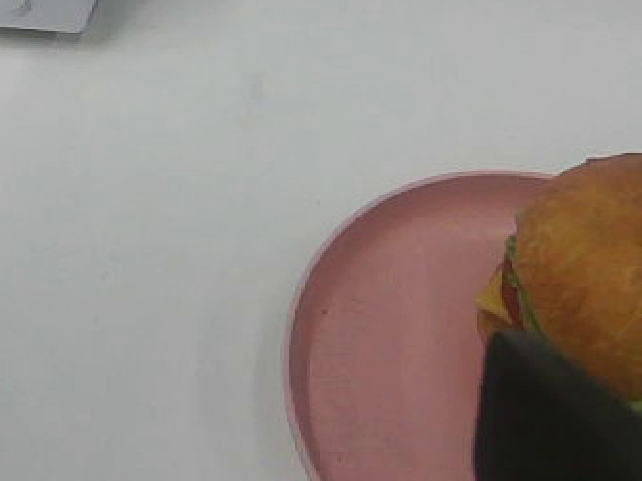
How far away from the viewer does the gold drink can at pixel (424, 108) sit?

No gold drink can in view, so I can't say.

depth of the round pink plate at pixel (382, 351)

393 millimeters.

